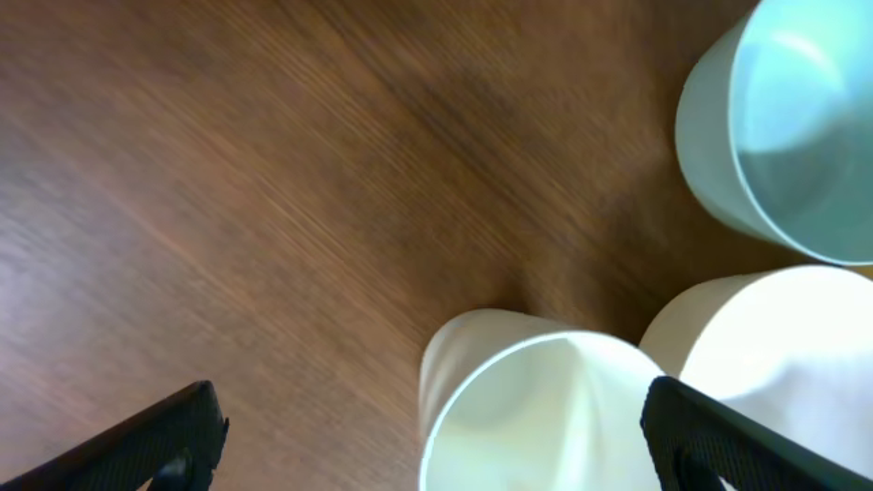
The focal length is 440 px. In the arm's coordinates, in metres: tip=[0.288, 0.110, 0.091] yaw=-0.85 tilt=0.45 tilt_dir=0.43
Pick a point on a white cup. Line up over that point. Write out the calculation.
White cup: at (547, 408)
Where the gripper would land: (404, 316)
Gap right in the picture ≈ 0.060 m
Gap up in the picture ≈ -0.037 m
Picture right, in the arm's axes = (cos(yaw), sin(yaw)) = (cos(-0.85), sin(-0.85)) = (0.660, -0.751)
Picture up, in the arm's axes = (-sin(yaw), cos(yaw)) = (0.751, 0.660)
Move = gap right * picture right + gap up * picture up = 0.060 * (0.660, -0.751) + (-0.037) * (0.751, 0.660) = (0.012, -0.069) m
Goal = tip + move = (0.288, 0.110) + (0.012, -0.069) = (0.300, 0.041) m
Distance to move = sqrt(0.012^2 + (-0.069)^2) = 0.070 m
Already lined up (within 0.02 m)? 0.070 >= 0.02, so no
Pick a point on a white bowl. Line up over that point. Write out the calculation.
White bowl: at (778, 340)
Where the gripper would land: (404, 316)
Gap right in the picture ≈ 0.179 m
Gap up in the picture ≈ -0.013 m
Picture right, in the arm's axes = (cos(yaw), sin(yaw)) = (cos(-0.85), sin(-0.85)) = (0.660, -0.751)
Picture up, in the arm's axes = (-sin(yaw), cos(yaw)) = (0.751, 0.660)
Move = gap right * picture right + gap up * picture up = 0.179 * (0.660, -0.751) + (-0.013) * (0.751, 0.660) = (0.108, -0.143) m
Goal = tip + move = (0.288, 0.110) + (0.108, -0.143) = (0.396, -0.033) m
Distance to move = sqrt(0.108^2 + (-0.143)^2) = 0.179 m
Already lined up (within 0.02 m)? 0.179 >= 0.02, so no
